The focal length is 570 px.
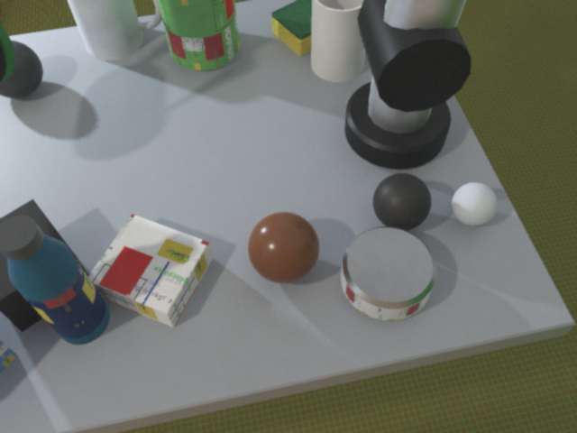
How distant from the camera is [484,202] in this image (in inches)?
21.31

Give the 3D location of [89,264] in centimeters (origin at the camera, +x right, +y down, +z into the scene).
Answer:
(-19.6, 4.7, 55.8)

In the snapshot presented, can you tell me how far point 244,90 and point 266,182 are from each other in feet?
0.474

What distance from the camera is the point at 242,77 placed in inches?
27.72

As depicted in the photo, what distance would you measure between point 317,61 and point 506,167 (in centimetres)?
103.4

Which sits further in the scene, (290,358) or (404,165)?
(404,165)

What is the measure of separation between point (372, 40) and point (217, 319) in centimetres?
29.6

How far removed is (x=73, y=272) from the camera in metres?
0.443

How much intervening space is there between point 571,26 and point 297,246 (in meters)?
1.790

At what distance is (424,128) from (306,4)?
0.251 m

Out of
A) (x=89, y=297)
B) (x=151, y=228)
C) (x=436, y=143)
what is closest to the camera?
(x=89, y=297)

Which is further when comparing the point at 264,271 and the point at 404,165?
the point at 404,165

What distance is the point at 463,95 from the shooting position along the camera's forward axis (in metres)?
1.711

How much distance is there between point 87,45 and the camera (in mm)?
719

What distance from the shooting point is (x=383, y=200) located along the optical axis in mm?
538

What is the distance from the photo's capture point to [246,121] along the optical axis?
26.06 inches

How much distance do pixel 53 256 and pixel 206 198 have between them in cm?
20.5

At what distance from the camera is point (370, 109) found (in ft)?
1.992

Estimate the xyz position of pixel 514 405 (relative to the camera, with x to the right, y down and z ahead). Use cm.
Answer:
(47.6, 39.8, 119.4)

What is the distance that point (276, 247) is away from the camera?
0.492 m

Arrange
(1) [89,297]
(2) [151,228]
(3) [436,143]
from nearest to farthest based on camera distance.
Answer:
(1) [89,297] < (2) [151,228] < (3) [436,143]

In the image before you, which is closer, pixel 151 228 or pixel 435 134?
pixel 151 228

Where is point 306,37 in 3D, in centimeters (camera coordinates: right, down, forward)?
(2.3, -22.2, 70.5)
